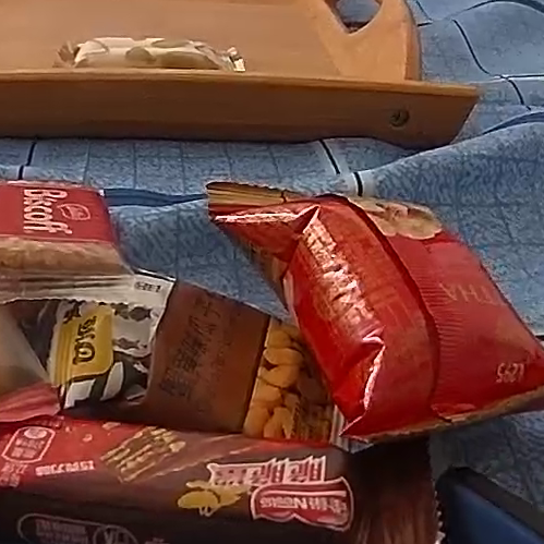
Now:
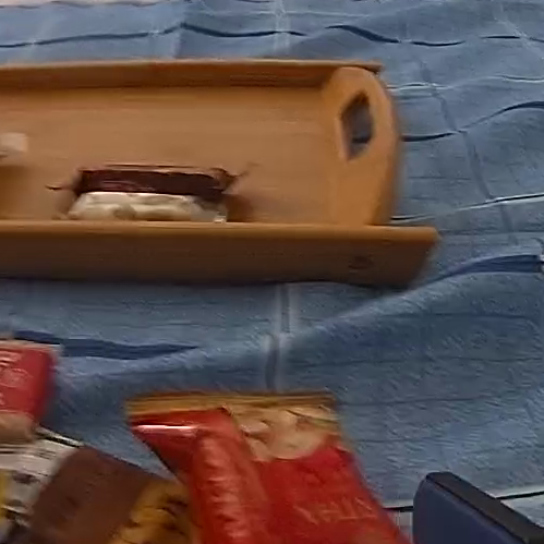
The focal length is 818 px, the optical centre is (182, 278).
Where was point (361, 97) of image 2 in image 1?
out of view
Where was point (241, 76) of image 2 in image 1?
out of view
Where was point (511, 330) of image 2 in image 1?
out of view
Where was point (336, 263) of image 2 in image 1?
[375, 118]
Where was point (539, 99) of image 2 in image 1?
out of view
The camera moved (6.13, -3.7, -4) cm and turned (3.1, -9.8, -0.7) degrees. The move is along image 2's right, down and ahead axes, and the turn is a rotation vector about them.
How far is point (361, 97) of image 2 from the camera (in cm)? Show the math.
In image 1: out of view, so can't triangulate
Estimated depth: about 45.2 cm
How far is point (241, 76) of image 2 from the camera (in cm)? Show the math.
In image 1: out of view, so can't triangulate
Estimated depth: about 53.0 cm
